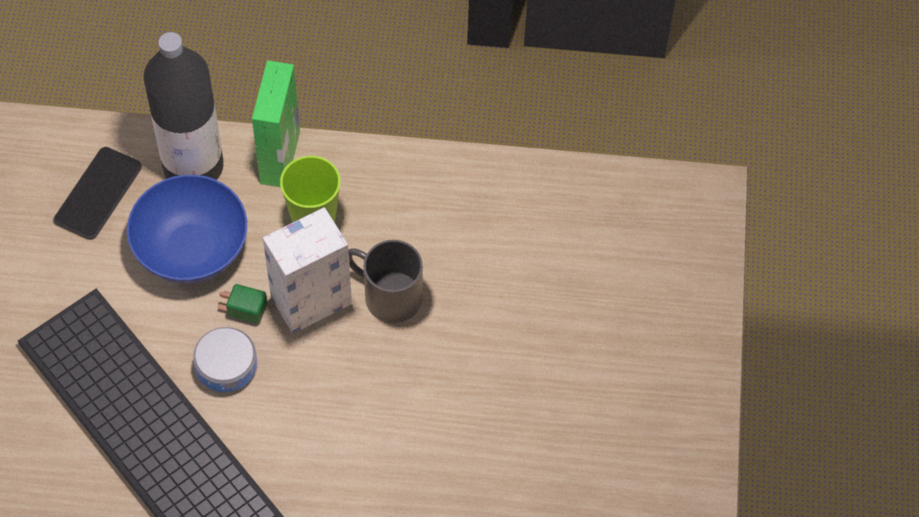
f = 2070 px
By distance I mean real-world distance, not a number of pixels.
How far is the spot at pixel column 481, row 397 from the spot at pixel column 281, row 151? Straight line: 0.44 metres.
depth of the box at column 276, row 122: 2.81 metres.
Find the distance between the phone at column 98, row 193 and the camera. Depth: 2.94 metres.
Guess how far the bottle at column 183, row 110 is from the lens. It's 2.77 metres away.
